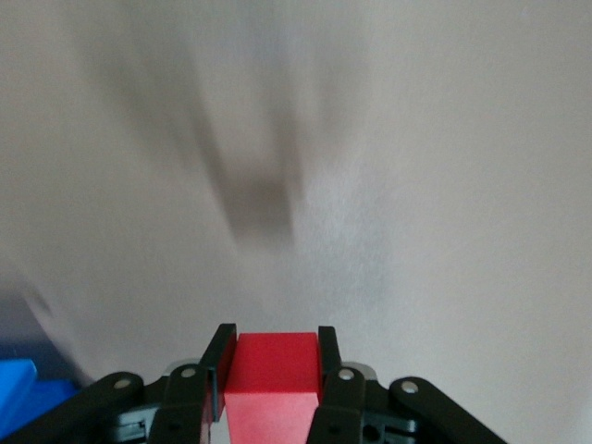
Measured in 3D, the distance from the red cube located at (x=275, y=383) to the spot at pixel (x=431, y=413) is 53 millimetres.
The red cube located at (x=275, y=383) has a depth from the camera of 126 millimetres.
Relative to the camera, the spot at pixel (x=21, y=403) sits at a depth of 223 millimetres.
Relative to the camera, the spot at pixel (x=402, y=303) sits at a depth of 230 millimetres.
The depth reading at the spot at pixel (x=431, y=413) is 97 millimetres.
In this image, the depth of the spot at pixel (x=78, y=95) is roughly 180 millimetres.
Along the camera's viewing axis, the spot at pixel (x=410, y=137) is 186 millimetres out.
